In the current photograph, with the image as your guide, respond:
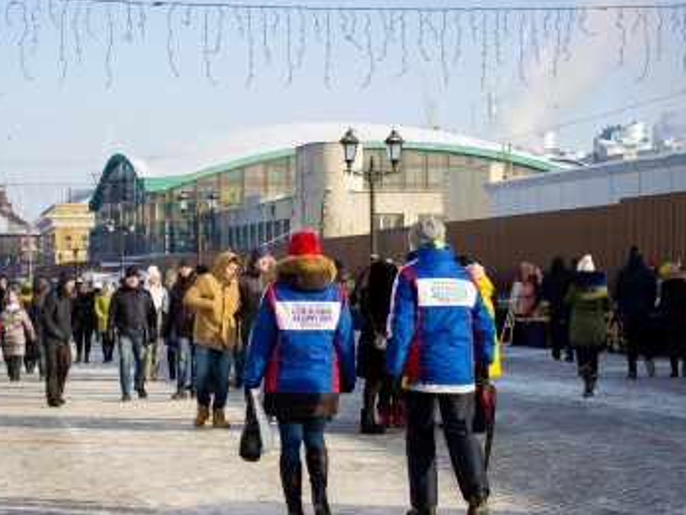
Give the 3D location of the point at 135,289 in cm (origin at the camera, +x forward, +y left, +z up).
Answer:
(1726, 263, -40)

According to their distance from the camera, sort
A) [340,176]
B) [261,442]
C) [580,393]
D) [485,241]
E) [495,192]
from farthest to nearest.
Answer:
1. [340,176]
2. [495,192]
3. [485,241]
4. [580,393]
5. [261,442]

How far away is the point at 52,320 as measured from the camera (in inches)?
645

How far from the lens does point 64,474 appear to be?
10.4 meters

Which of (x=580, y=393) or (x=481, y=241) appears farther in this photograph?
(x=481, y=241)

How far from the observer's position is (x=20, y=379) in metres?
21.9

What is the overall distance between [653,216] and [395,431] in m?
15.0

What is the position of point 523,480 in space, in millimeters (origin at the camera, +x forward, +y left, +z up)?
(10060, -1299, -1610)

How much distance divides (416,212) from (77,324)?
51440 millimetres

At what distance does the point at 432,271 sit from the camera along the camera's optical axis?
8.11 meters

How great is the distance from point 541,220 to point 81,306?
11.6 meters

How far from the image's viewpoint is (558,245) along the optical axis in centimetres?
3121

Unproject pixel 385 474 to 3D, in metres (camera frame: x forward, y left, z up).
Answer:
(10.39, -0.32, -1.63)

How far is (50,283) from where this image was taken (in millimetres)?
17699

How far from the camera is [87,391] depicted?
1900 cm

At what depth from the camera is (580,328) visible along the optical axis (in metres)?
16.8

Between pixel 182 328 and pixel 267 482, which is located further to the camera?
pixel 182 328

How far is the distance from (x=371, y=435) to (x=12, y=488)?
14.6 ft

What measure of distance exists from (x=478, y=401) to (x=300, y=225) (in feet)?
217

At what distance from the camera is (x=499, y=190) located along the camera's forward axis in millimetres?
52417

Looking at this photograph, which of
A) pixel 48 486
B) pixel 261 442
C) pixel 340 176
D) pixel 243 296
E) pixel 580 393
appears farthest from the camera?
pixel 340 176

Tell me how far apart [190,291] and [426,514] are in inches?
248

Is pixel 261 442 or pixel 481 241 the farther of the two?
pixel 481 241
